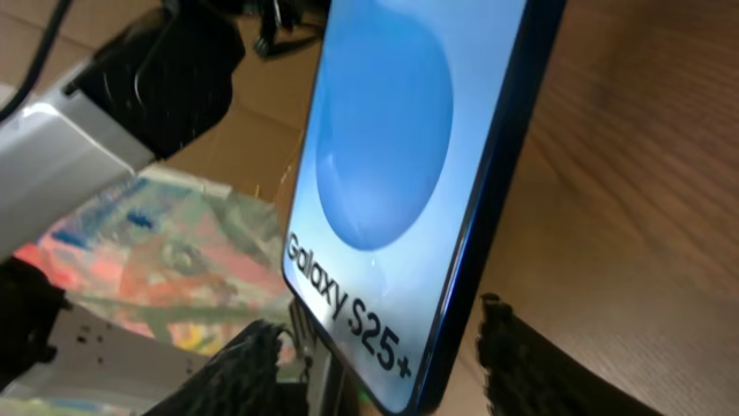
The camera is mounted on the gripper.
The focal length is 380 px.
- What lateral correction lines the TCP up with the phone at (432, 64)?
- 1.3 cm right
- In the gripper frame, how far must I translate up or down so I'm aligned with the phone at (432, 64)?
- 6.6 cm up
